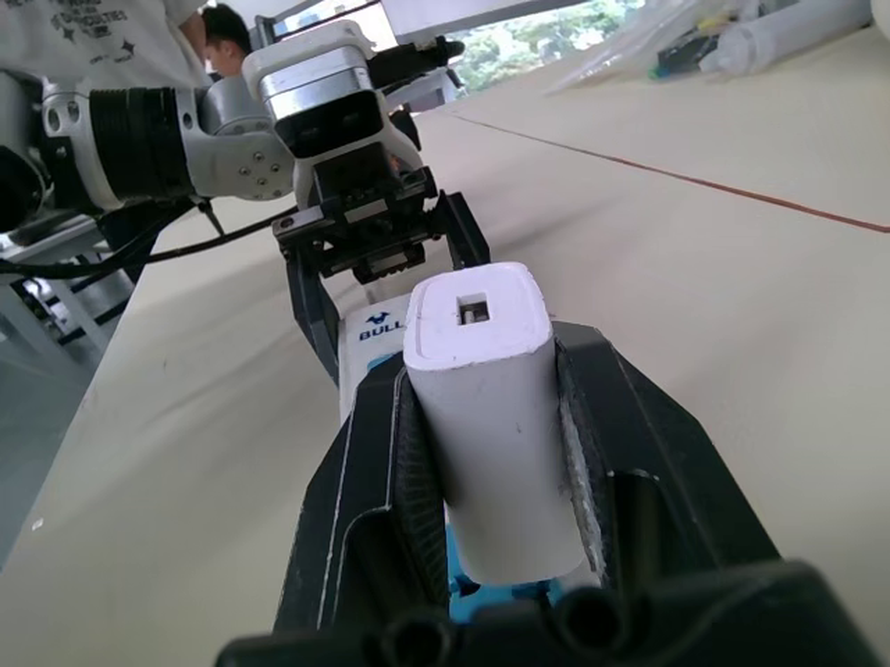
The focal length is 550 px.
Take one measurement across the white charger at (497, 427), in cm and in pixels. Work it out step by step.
Real size ≈ 5.5 cm
Endpoints: (461, 270), (532, 581)
Apparent size = √((532 - 461)² + (581 - 270)²) = 319 px
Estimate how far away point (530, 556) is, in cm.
9.0
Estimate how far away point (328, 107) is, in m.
0.206
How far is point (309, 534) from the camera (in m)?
0.063
